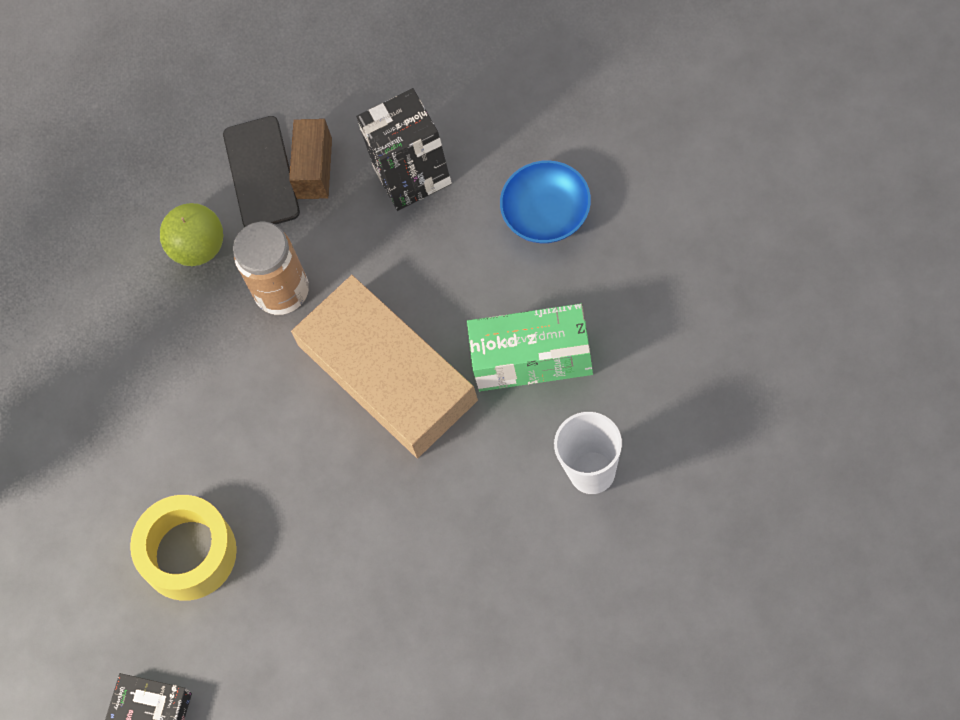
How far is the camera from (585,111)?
7.830 feet

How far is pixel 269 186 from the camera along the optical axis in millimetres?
2384

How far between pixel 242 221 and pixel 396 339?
0.27 meters

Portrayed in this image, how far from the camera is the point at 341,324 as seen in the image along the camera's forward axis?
226.1 centimetres

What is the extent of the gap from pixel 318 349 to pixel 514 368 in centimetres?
23.2

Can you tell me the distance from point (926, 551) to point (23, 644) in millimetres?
1022

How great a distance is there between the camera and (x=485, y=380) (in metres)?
2.23

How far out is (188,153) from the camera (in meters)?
2.42

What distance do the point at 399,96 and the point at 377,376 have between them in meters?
0.33

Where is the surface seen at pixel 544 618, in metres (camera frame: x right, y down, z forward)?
(0.072, 0.288, 2.155)

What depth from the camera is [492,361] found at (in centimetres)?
220.2

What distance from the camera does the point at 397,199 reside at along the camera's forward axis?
2336 millimetres

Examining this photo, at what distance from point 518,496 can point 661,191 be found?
1.372ft

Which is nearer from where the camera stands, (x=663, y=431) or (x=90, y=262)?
(x=663, y=431)

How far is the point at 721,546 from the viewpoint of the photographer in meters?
2.17

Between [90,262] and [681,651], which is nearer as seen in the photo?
[681,651]

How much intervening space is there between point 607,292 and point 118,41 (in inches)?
28.67

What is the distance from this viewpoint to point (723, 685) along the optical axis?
2.11m

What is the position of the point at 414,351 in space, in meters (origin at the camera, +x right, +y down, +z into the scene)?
(-0.076, -0.010, 2.239)

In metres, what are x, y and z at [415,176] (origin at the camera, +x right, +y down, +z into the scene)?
(-0.077, -0.219, 2.309)
